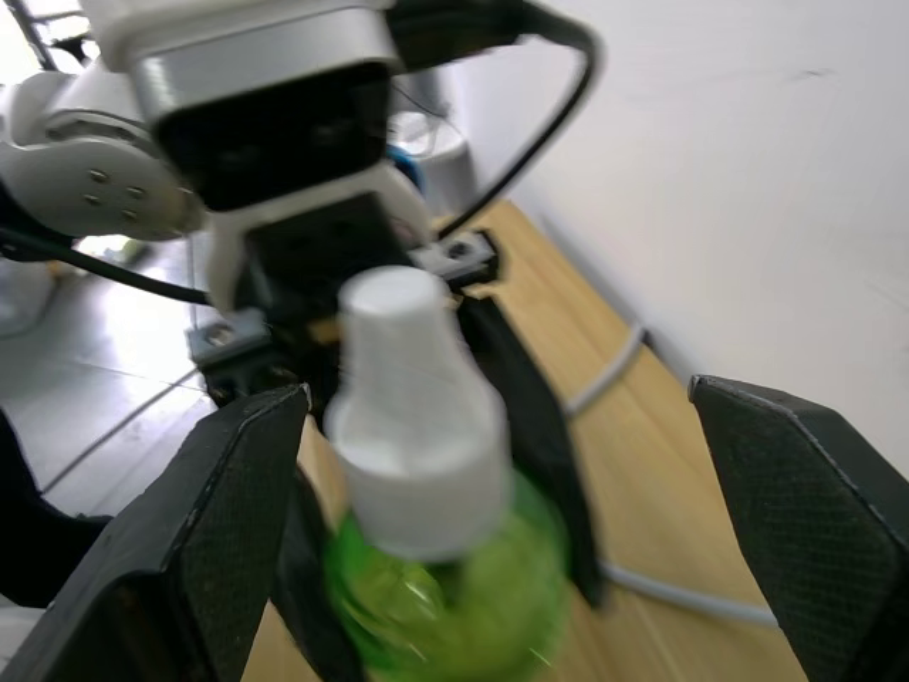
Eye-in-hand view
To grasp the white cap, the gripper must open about 2.7 cm.
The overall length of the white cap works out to 4.8 cm.
